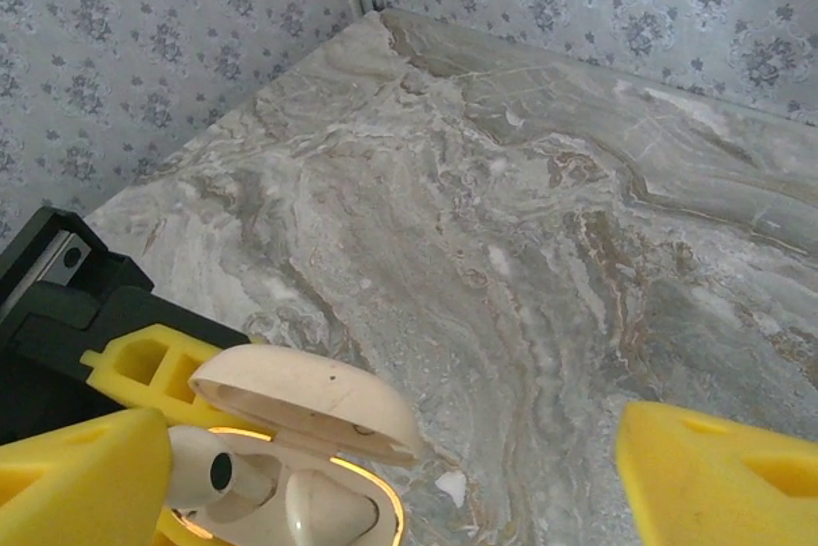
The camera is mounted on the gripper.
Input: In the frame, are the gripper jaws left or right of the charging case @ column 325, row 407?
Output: Right
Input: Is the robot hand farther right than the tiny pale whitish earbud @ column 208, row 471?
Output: Yes
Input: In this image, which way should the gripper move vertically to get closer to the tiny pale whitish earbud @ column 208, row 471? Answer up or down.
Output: Down
